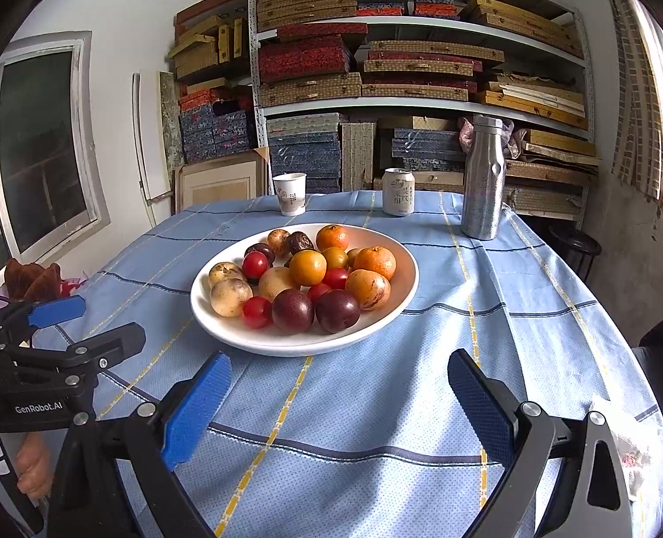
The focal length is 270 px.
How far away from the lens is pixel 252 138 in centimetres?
140.4

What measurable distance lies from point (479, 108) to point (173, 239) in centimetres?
138.5

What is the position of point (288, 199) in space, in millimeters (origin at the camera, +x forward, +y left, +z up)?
(555, 90, 146)

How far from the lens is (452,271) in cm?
33.2

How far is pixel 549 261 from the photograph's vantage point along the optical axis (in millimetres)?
312

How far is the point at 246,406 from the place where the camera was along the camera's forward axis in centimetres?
18.9

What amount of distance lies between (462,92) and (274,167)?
1070mm

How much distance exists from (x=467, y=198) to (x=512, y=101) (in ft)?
3.467

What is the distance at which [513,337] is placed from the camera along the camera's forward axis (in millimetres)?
207

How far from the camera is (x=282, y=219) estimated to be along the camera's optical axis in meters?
0.560

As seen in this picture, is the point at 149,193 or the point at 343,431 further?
the point at 149,193

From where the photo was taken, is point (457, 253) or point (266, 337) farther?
point (457, 253)

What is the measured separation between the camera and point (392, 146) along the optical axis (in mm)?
1250

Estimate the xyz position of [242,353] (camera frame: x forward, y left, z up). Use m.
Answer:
(0.239, 0.084, -0.079)

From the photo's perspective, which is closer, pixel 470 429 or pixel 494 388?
pixel 494 388

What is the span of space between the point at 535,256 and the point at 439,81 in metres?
1.176

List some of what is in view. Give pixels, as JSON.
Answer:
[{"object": "white plate", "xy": [295, 344]}]

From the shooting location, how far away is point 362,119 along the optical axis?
1.330 meters
